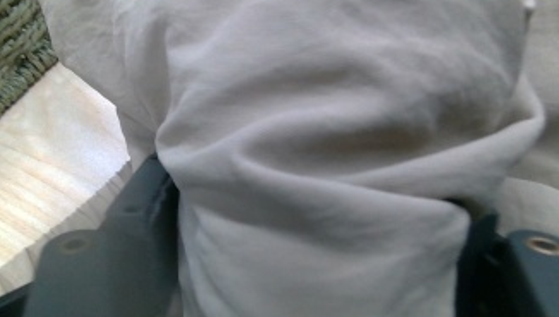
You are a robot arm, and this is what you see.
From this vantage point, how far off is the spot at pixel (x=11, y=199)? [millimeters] about 131 millimeters
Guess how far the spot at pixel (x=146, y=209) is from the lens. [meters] about 0.073 meters
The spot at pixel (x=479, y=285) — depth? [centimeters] about 7.7 centimeters
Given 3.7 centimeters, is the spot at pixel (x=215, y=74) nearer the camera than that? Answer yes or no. no
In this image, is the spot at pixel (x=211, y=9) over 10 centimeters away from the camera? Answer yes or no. no
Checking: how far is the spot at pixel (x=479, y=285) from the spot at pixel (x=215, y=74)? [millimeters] about 65 millimeters
